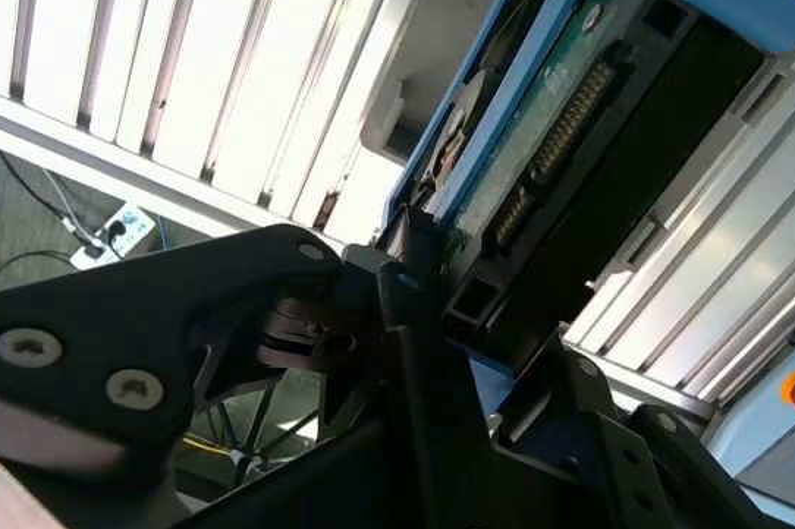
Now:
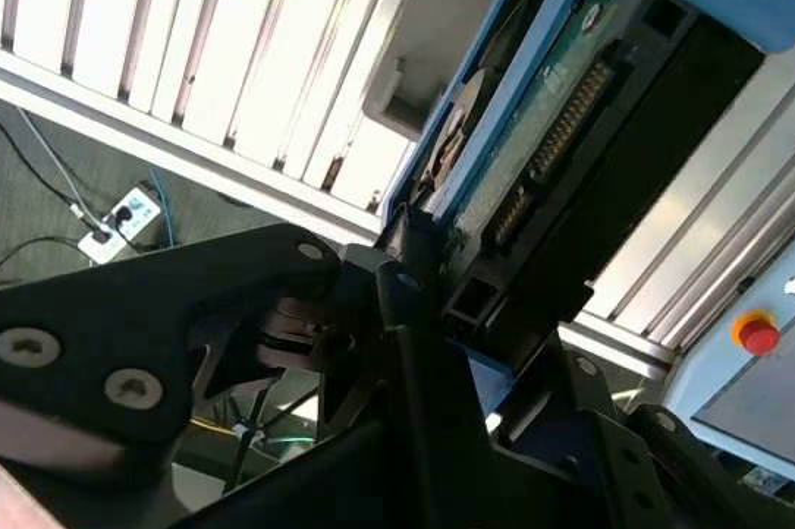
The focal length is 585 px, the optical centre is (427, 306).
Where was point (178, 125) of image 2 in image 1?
[147, 156]
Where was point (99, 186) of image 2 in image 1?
[92, 199]
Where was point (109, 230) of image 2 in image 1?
[101, 245]
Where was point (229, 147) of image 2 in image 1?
[207, 180]
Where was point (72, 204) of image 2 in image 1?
[64, 217]
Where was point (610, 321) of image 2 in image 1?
[641, 373]
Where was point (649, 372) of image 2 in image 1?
hidden
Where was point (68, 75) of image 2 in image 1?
[18, 98]
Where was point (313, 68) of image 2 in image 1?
[302, 90]
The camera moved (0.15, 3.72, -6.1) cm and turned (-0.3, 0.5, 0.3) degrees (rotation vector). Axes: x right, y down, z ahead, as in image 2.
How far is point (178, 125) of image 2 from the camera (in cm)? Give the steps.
Same point in image 1: (147, 156)
Lens distortion: small
With the camera's turn undone = (147, 156) rotated by (0.3, -0.5, -0.3) degrees = (140, 154)
Parallax in x = 140 - 178 = -38 px
Pixels from centre = 140 - 427 = -287 px
Depth = (focal length × move right - pixels from centre × move ahead) / parallax = (585 × 0.15 - (-287) × (-6.1)) / (-38) = (87.75 - 1750.7) / (-38) = -1662.95 / (-38) = 43.8 cm
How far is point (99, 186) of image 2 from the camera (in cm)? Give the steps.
Same point in image 1: (92, 199)
Lens distortion: small
With the camera's turn undone = (92, 199) rotated by (0.3, -0.5, -0.3) degrees = (84, 197)
Parallax in x = 84 - 99 = -15 px
Pixels from centre = 84 - 427 = -343 px
Depth = (focal length × move right - pixels from centre × move ahead) / parallax = (585 × 0.15 - (-343) × (-6.1)) / (-15) = (87.75 - 2092.3) / (-15) = -2004.55 / (-15) = 133.6 cm
